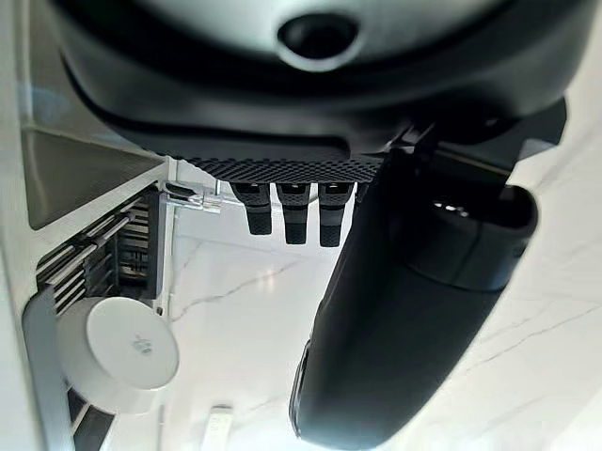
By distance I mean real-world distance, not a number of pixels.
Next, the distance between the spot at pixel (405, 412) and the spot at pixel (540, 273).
98.9 cm
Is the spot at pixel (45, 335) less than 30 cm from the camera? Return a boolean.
True
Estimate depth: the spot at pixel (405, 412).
7.7 cm
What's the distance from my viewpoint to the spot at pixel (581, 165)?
71.6 cm
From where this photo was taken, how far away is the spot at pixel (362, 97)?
5.2 cm
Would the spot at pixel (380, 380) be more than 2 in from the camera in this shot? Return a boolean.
True
